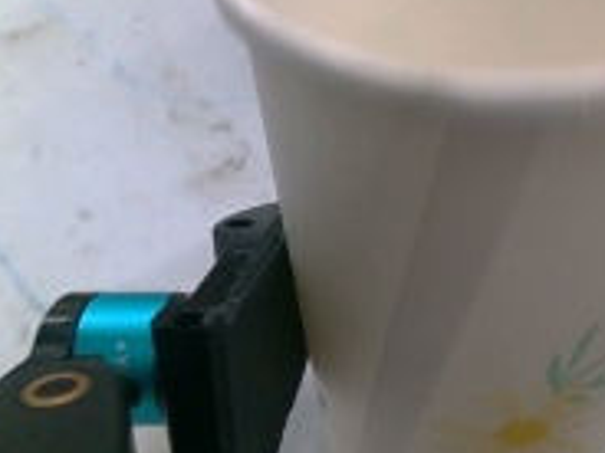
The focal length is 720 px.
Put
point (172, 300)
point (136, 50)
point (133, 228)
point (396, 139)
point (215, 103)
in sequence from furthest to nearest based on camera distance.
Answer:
point (136, 50)
point (215, 103)
point (133, 228)
point (172, 300)
point (396, 139)

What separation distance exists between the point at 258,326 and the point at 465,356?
2.5 cm

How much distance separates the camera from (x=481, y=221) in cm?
6.5

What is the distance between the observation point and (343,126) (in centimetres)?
6.2

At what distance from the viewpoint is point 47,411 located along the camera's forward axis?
6.7 centimetres

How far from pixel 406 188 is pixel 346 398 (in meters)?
0.036

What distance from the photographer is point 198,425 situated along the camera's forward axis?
77 millimetres

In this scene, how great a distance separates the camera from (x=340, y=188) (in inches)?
2.63

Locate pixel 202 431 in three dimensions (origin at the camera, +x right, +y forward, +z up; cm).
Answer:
(-1.0, 7.7, -2.2)

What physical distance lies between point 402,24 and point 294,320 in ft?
0.138

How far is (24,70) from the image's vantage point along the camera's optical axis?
0.224 meters

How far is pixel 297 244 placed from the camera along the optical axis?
0.082 metres

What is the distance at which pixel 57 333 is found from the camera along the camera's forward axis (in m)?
0.084

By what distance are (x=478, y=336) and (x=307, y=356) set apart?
0.036m

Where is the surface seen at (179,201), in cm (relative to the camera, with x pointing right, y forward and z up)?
(-2.8, 17.7, 0.6)

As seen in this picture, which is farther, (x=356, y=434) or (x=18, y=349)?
(x=18, y=349)

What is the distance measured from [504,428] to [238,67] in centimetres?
15.2

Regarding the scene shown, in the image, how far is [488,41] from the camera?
0.098 meters

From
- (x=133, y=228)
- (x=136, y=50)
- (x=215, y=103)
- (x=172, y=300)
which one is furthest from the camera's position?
(x=136, y=50)

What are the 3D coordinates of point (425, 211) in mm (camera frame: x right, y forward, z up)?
(11, 62, 1)

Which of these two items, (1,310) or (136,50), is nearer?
(1,310)

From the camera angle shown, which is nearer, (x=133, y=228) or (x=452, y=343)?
(x=452, y=343)
